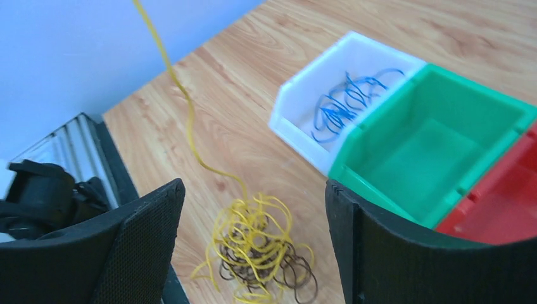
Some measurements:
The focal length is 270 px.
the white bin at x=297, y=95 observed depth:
39.0 cm.
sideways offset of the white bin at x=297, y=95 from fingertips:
Right: 5.1 cm.
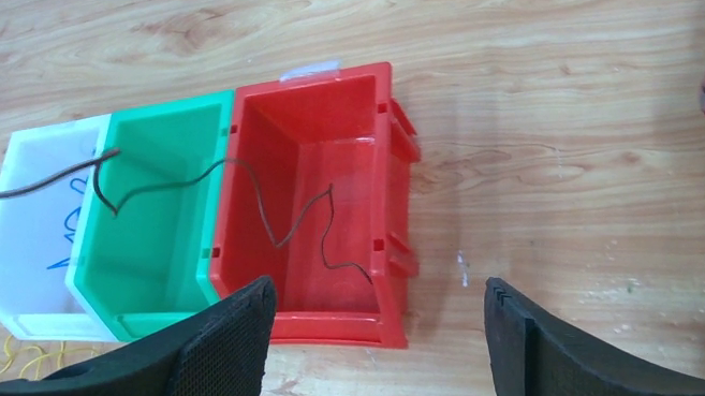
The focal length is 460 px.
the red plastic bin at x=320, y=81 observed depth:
31.2 cm.
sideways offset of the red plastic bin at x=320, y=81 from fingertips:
Left: 4.8 cm.
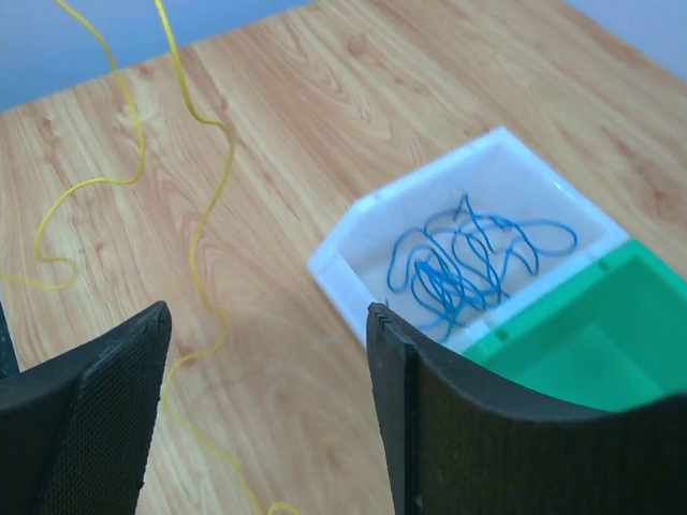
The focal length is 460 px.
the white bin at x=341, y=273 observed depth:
33.4 cm.
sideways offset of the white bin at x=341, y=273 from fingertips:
Right: 4.5 cm.
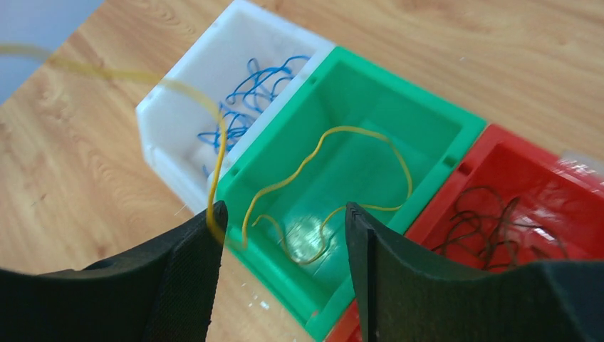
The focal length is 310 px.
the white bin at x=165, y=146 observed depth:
31.0 cm.
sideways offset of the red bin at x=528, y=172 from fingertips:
Right: 14.1 cm.
